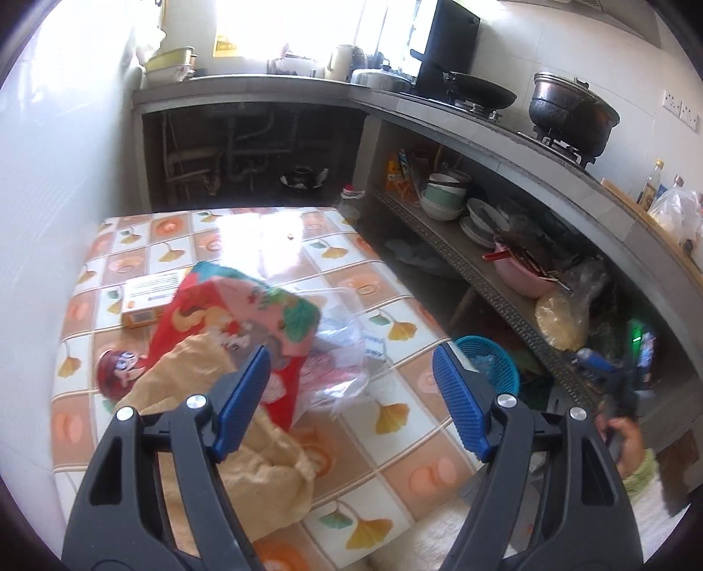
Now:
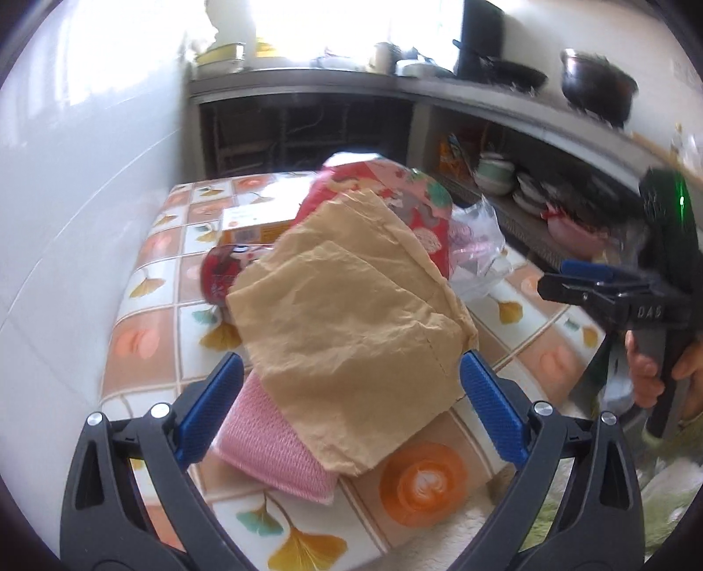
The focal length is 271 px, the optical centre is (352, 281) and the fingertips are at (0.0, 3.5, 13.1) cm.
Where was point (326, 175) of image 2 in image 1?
[176, 299]
